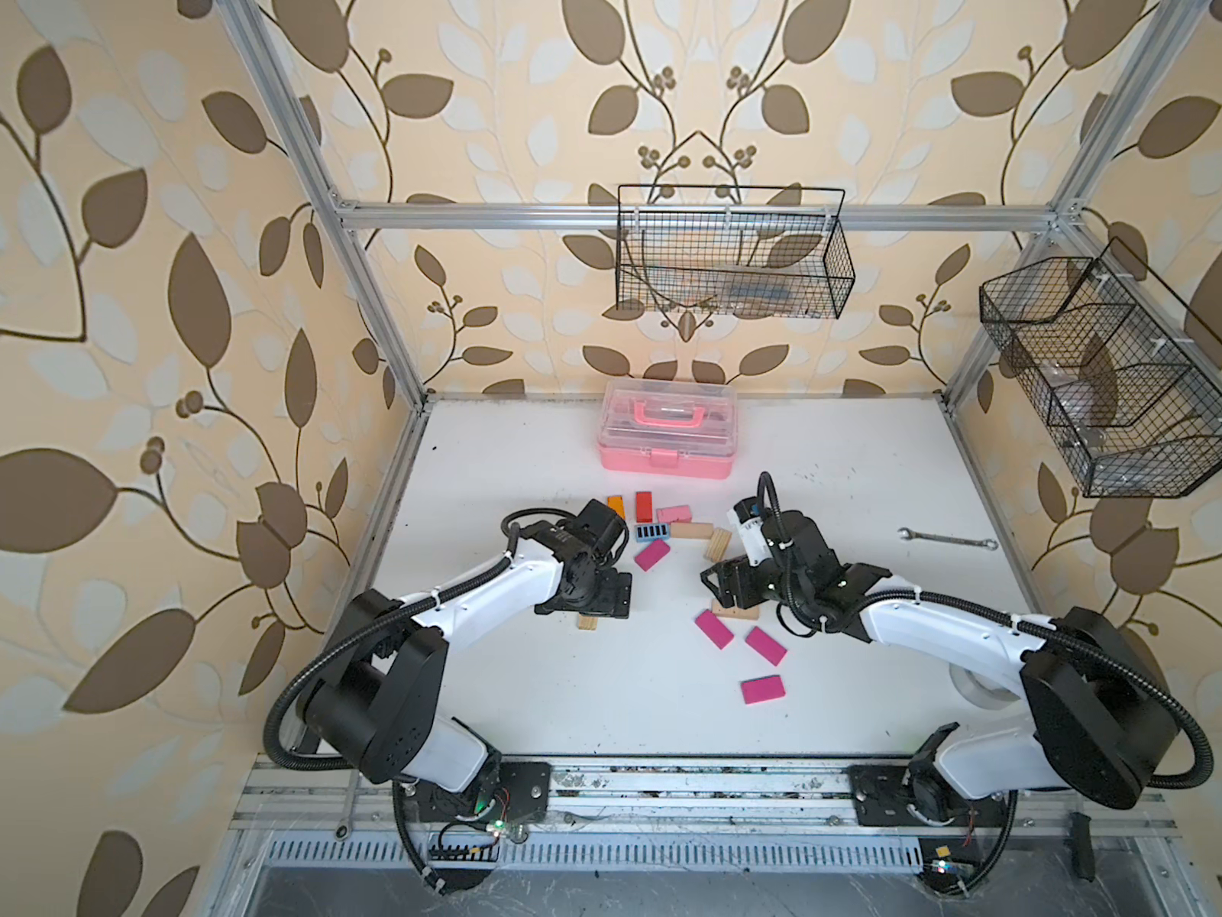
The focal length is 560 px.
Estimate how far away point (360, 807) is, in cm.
75.3
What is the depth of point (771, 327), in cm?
113.1
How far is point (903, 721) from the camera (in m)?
0.817
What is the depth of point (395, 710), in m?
0.433
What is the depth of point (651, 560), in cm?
97.9
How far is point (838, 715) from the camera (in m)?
0.828
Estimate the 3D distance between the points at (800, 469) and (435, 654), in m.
0.823
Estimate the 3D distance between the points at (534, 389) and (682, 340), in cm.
35.1
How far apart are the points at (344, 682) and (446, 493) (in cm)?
65.5
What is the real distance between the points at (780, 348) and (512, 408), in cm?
58.7
